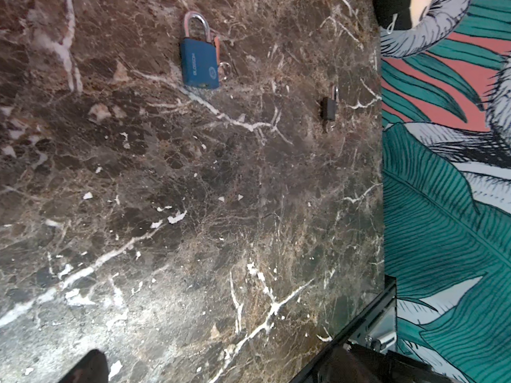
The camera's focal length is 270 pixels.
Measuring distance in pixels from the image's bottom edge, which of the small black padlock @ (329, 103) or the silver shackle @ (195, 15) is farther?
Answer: The silver shackle
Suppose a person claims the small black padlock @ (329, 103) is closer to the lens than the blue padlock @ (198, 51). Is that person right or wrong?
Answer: Wrong
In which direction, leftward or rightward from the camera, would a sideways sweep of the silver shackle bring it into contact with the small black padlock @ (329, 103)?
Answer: Rightward
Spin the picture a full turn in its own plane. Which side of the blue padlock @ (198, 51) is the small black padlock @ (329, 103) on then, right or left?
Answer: Right
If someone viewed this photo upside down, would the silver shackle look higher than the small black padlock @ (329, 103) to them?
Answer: No
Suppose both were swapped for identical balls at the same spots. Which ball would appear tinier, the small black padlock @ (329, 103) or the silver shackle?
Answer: The small black padlock
